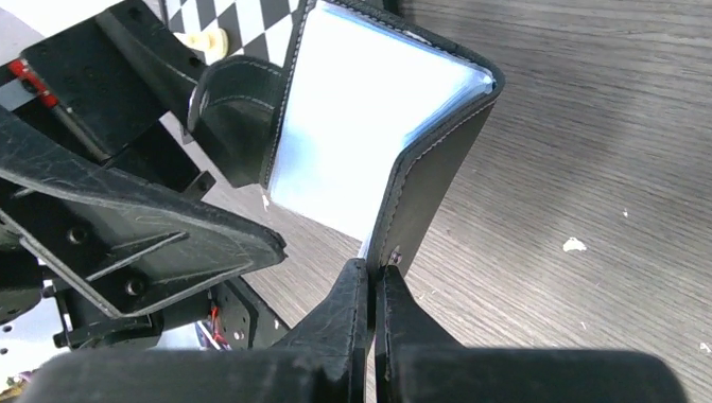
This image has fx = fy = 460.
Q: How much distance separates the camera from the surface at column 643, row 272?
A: 18.0 centimeters
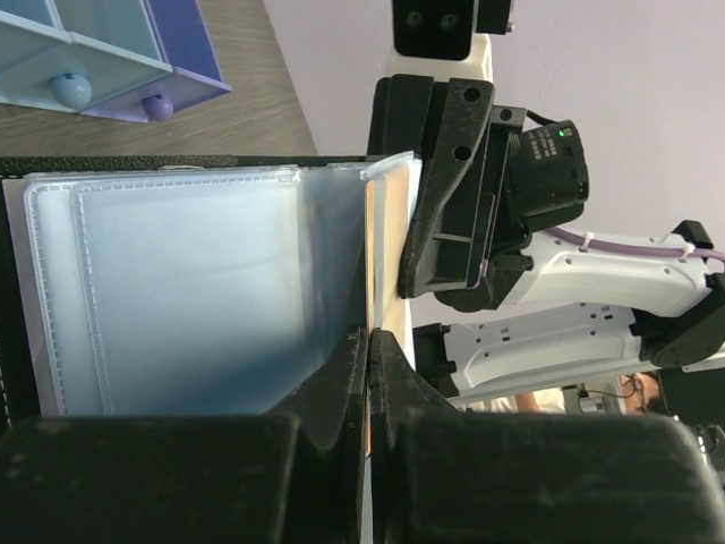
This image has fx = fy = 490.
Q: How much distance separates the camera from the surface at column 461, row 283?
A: 23.7 centimeters
